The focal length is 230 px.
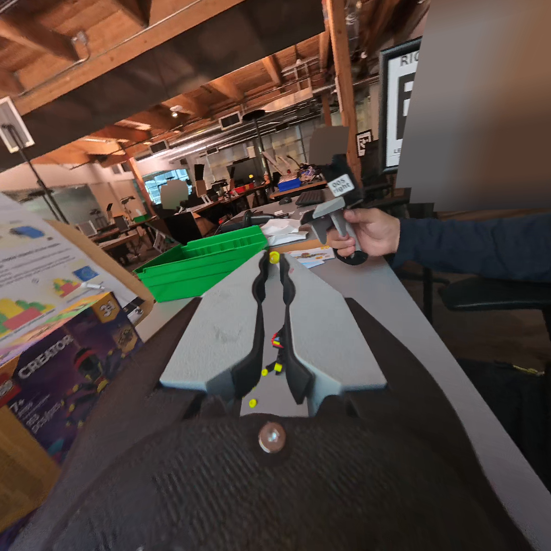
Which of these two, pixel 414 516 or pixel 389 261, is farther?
pixel 389 261

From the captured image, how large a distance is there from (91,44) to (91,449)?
5.37 m

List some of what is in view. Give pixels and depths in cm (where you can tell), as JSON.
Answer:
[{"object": "grey table", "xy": [358, 286], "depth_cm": 41.9}, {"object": "green bin", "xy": [202, 268], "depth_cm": 53.1}, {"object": "small round yellow stud", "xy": [273, 257]}]

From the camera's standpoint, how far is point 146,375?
0.216 ft

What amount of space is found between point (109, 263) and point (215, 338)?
465 millimetres

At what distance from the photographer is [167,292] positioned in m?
0.59

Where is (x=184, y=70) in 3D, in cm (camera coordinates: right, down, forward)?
(-139.7, -315.9, 356.7)

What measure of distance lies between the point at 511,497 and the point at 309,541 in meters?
0.20

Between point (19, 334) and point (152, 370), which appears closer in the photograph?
point (152, 370)

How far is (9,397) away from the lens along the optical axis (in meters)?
0.18

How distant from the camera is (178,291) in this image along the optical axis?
582 millimetres

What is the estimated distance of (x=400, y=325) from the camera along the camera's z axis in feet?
0.99

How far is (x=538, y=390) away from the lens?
11.78 inches

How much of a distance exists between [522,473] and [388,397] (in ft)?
0.61

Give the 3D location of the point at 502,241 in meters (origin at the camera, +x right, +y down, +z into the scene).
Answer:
(0.323, -0.048, 0.328)

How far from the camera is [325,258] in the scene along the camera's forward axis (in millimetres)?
568

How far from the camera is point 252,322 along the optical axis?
0.08m

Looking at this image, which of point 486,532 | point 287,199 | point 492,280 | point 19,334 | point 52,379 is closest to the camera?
point 486,532
